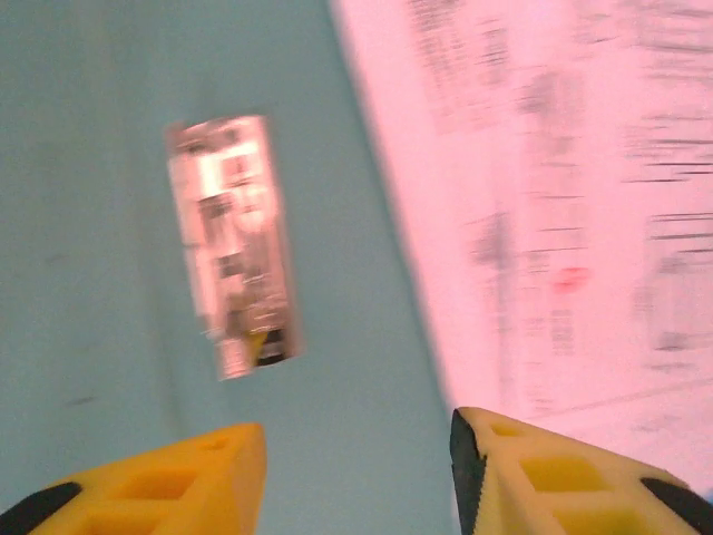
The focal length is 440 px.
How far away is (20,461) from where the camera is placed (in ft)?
0.524

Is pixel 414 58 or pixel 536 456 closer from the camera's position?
pixel 536 456

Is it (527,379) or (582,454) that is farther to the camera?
(527,379)

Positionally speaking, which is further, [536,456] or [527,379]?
[527,379]

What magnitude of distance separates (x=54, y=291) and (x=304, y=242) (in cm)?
9.5

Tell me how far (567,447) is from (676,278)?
0.703ft

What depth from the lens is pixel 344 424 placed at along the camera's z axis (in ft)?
0.616

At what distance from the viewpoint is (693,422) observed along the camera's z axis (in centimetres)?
23.9

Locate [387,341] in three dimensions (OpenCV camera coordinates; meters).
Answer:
(0.016, 0.032, 0.191)

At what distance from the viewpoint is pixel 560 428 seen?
0.215 m

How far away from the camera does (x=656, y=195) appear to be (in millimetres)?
229

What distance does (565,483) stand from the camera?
0.230 feet

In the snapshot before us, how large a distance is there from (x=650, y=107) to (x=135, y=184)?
25.1 centimetres

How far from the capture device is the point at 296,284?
18.2 centimetres

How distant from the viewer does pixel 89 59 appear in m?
0.161

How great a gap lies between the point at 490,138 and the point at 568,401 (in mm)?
134

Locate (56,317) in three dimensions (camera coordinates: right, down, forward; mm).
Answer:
(-109, 18, 161)

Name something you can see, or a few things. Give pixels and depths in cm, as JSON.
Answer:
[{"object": "files", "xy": [557, 201], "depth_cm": 21.1}, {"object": "folder", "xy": [529, 245], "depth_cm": 20.8}, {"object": "metal clip", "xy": [232, 245], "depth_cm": 17.4}]
